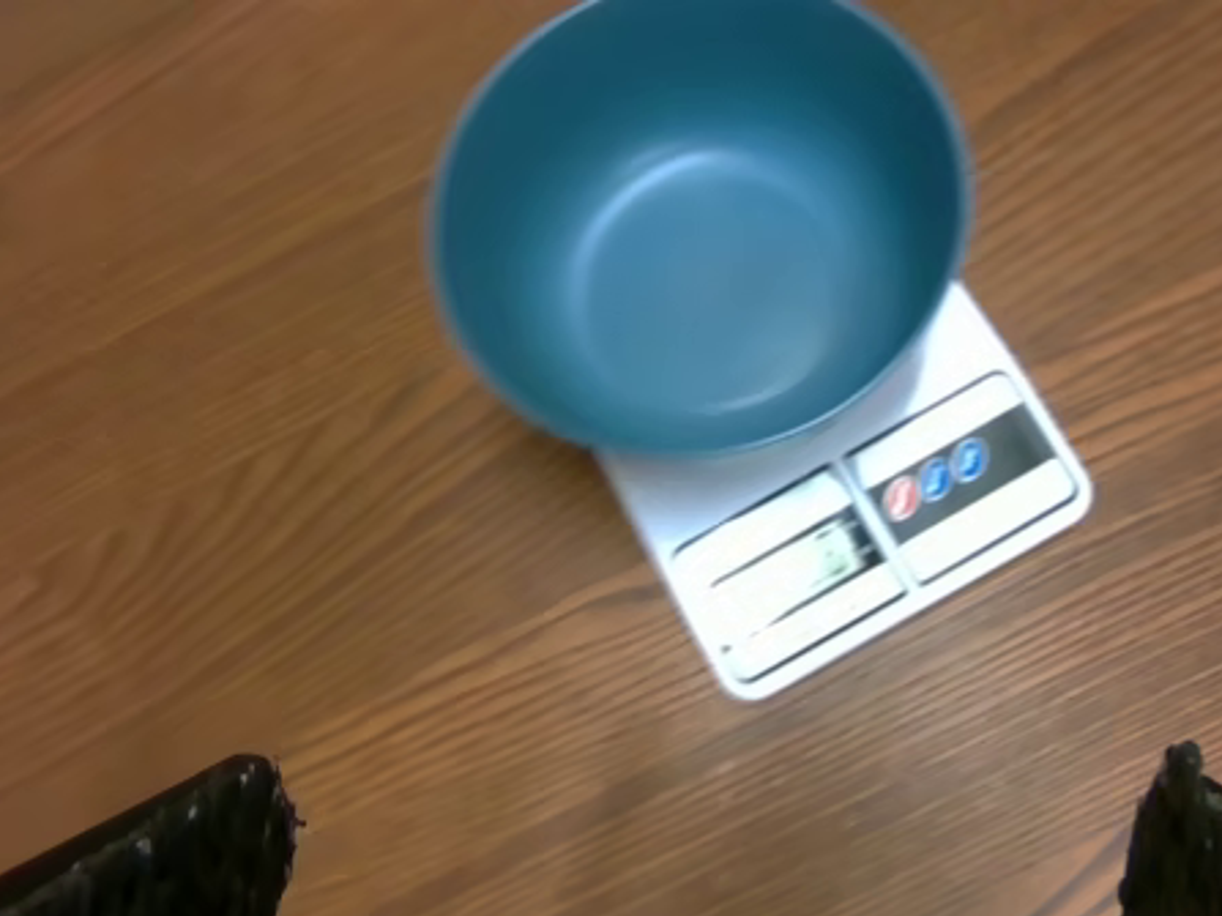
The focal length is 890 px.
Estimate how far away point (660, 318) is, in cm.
33.0
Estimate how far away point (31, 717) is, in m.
0.363
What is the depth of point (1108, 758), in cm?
31.2
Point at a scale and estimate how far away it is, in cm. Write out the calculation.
Location: (813, 534)
Edge pixels: (668, 585), (1032, 389)
Size in pixels = √((1032 - 668)² + (585 - 389)²) = 413 px
True size ≈ 15.3 cm
Distance from the camera = focal length · true size / size in pixels = 890 · 15.3 / 413 = 33.0 cm
